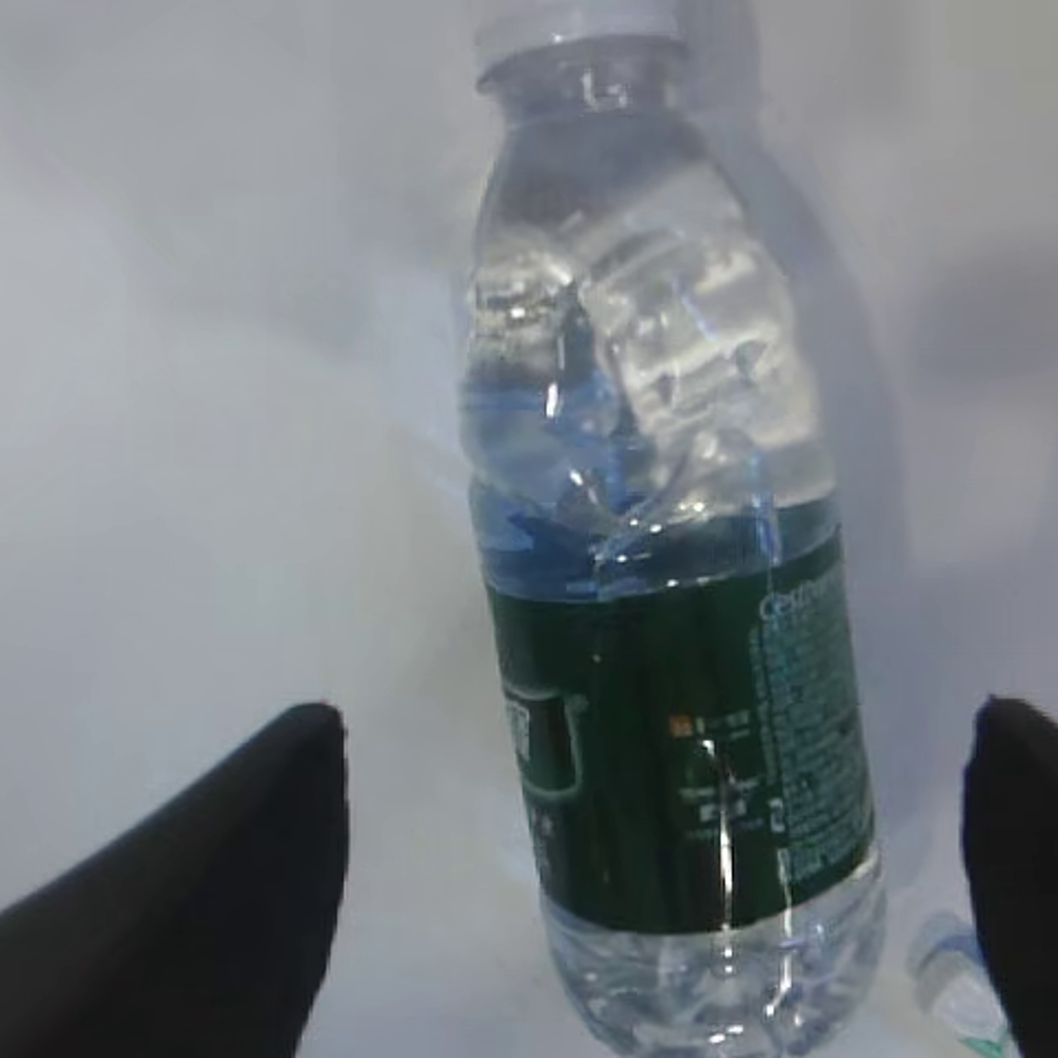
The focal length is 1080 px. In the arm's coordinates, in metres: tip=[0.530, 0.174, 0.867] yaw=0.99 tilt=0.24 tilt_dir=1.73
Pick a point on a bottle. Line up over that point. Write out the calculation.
Bottle: pixel (653, 508)
Where the gripper would land: (607, 655)
Offset right in the image: about 0.007 m
Offset up in the image: about 0.020 m
Image right, in the arm's axes = (cos(yaw), sin(yaw)) = (cos(0.99), sin(0.99)) = (0.549, 0.836)
Image up, in the arm's axes = (-sin(yaw), cos(yaw)) = (-0.836, 0.549)
Move = offset right * image right + offset up * image up = 0.007 * (0.549, 0.836) + 0.020 * (-0.836, 0.549) = (-0.013, 0.017) m
Goal = tip + move = (0.530, 0.174) + (-0.013, 0.017) = (0.517, 0.191) m
Distance to move = sqrt((-0.013)^2 + 0.017^2) = 0.021 m
Lined up before the move (within 0.02 m)? 0.021 >= 0.02, so no
